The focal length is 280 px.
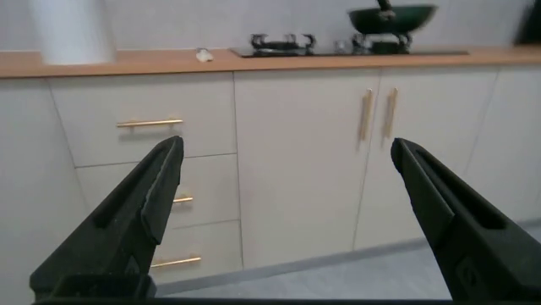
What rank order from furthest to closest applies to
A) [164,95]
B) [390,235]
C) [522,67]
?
[390,235] → [522,67] → [164,95]

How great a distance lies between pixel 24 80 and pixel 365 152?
3.067 ft

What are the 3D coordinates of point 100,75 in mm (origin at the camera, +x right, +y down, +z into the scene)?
(-387, -173, 632)

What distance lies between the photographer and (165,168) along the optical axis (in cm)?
9.6

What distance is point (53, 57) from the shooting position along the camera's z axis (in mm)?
612

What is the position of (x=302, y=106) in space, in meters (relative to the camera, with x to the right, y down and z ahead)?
(0.097, -0.130, 0.800)

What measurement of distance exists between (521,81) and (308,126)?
793 millimetres

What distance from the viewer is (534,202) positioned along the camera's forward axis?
1.347 metres

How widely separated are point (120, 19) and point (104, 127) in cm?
64.8

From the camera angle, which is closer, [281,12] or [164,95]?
[164,95]

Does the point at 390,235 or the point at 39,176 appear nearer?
the point at 39,176

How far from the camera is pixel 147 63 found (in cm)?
66.0

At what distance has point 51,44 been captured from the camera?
23.78 inches

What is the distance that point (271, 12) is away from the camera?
1.220m

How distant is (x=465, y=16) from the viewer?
4.437 feet

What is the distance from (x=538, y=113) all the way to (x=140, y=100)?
1.400m

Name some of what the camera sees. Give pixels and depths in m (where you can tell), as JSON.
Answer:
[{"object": "hob", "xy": [279, 42], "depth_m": 1.005}, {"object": "desk", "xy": [423, 58]}, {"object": "white ribbed canister", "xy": [75, 31], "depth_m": 0.599}, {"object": "pale knife-like utensil", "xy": [203, 56], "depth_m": 0.724}]

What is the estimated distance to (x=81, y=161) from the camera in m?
0.707
